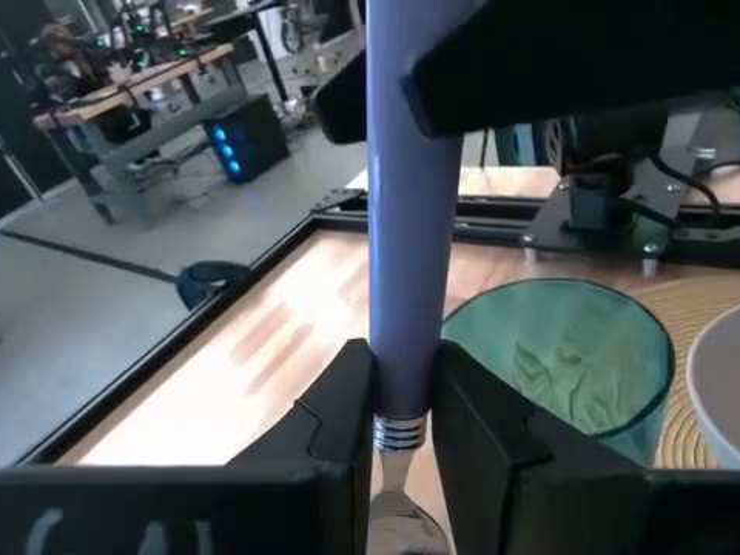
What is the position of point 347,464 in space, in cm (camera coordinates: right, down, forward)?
(-0.3, 2.1, 5.7)

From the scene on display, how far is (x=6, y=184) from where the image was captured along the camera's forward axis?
3.959 m

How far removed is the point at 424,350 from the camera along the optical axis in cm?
9.5

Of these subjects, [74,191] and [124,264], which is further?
[74,191]

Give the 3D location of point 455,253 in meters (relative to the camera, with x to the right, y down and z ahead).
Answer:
(0.095, -0.027, 0.561)

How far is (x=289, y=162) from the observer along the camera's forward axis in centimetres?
364.0

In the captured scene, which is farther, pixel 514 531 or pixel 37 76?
pixel 37 76

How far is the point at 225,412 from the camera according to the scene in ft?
1.501

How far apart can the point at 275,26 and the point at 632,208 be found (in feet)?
15.008

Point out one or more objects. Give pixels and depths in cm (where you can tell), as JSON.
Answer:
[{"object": "lilac handle", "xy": [413, 202], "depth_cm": 8.2}, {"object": "striped band", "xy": [401, 429]}]

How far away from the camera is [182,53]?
11.014ft

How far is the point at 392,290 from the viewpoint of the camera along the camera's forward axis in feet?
0.293

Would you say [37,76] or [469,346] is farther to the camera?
[37,76]

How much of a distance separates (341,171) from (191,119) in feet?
4.105

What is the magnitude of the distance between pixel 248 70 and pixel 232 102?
70.3 centimetres

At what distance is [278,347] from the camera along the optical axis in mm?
517

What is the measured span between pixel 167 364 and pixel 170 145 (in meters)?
4.303

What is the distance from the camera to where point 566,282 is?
218 mm
